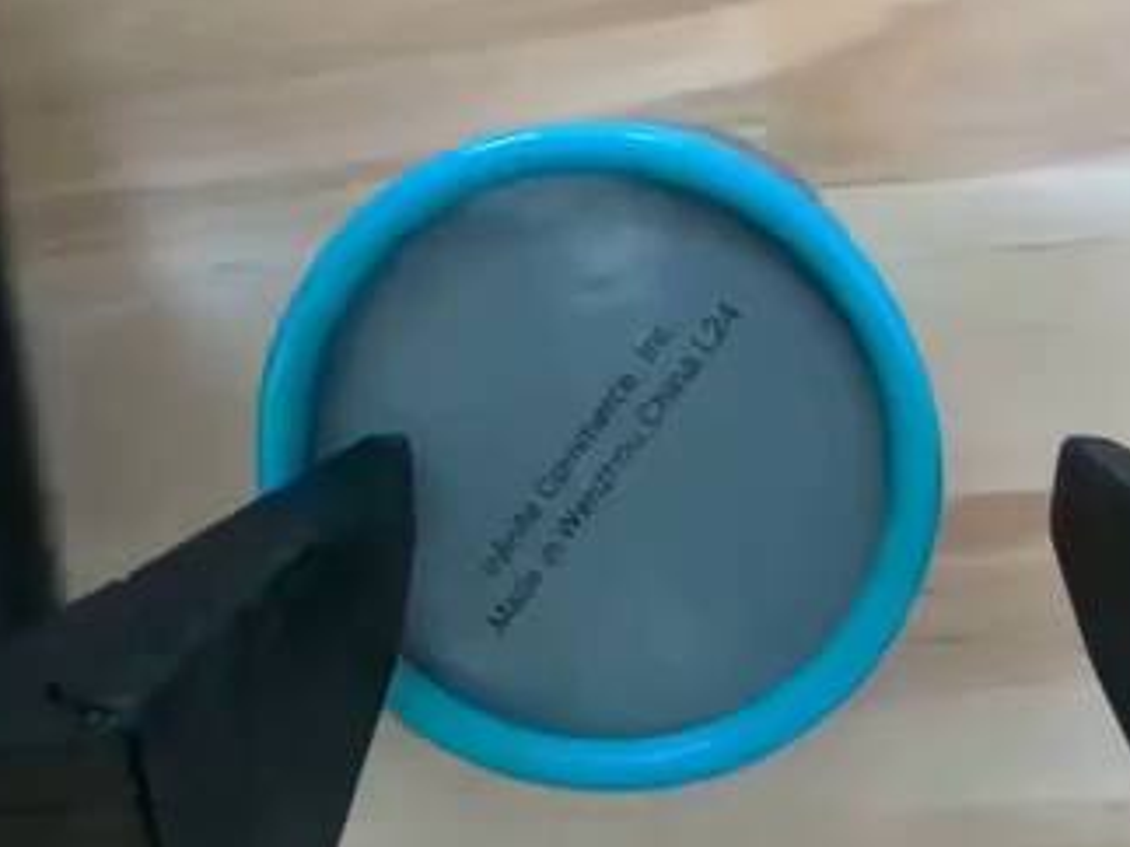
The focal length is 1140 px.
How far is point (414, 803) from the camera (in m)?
0.179
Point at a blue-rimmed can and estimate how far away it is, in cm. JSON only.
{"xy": [599, 309], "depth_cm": 11.5}
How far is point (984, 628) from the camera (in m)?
0.164
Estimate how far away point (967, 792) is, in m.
0.169
